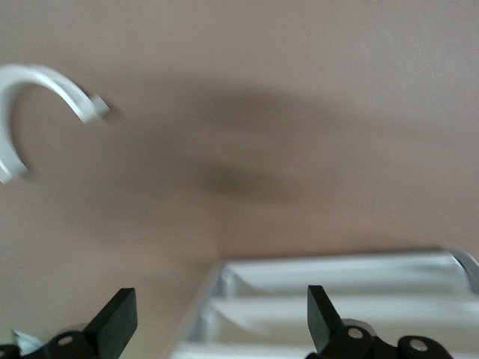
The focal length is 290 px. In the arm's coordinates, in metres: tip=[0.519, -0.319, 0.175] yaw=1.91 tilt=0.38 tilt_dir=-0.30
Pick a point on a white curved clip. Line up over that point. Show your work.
White curved clip: pixel (16, 76)
Where the gripper would land: (268, 179)
Offset right in the image: about -0.304 m
Offset up in the image: about 0.112 m
Image right, in the arm's axes = (cos(yaw), sin(yaw)) = (cos(1.91), sin(1.91)) = (-0.333, 0.943)
Image up, in the arm's axes = (-sin(yaw), cos(yaw)) = (-0.943, -0.333)
Move = offset right * image right + offset up * image up = -0.304 * (-0.333, 0.943) + 0.112 * (-0.943, -0.333) = (-0.004, -0.324) m
Goal = tip + move = (0.519, -0.319) + (-0.004, -0.324) = (0.515, -0.643) m
Length of the move = sqrt((-0.004)^2 + (-0.324)^2) = 0.324 m
Lined up already (within 0.02 m)? 0.324 >= 0.02, so no
